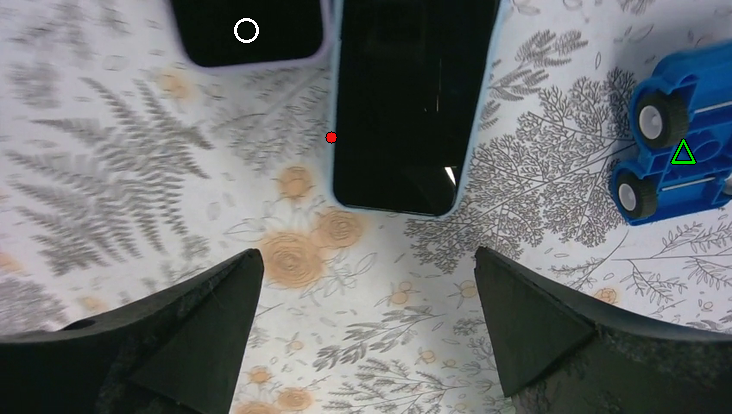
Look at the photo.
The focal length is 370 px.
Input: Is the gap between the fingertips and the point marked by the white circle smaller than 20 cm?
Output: Yes
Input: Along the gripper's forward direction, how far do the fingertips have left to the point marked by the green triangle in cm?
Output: About 5.3 cm
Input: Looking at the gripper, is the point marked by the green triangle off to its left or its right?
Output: Right
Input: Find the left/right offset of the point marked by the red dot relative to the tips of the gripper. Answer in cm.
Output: 1.9 cm left
